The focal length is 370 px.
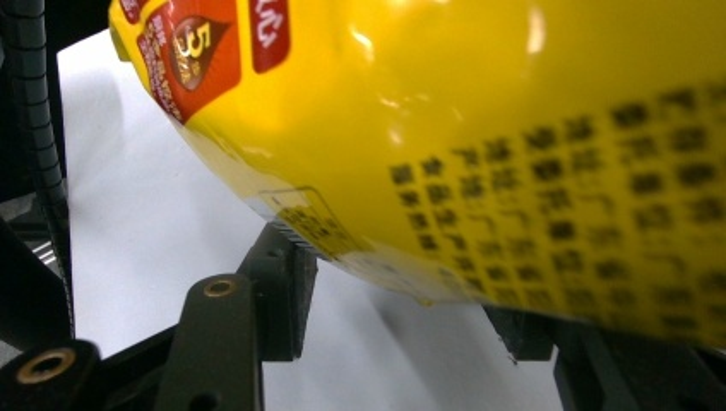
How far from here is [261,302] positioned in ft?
0.237

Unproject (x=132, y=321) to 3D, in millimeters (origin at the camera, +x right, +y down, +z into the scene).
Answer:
(-89, 45, 143)

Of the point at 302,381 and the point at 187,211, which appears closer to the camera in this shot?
the point at 302,381

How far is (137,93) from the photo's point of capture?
9.01 inches

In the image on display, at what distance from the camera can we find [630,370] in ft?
0.169

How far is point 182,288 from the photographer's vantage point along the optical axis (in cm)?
14.6

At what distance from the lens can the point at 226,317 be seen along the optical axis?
0.204 ft

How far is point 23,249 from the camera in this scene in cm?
26.9

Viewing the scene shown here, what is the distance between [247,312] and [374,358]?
6.6 centimetres

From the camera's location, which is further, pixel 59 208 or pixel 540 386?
pixel 59 208

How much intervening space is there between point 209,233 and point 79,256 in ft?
0.211

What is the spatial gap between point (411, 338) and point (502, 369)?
0.028m

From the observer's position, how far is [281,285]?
0.241 feet

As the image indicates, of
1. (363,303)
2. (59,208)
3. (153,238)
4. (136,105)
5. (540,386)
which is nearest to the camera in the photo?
(540,386)

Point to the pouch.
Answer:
(478, 129)

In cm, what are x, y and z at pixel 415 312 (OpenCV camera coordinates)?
(1.8, 3.6, 12.4)

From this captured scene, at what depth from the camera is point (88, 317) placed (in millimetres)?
148
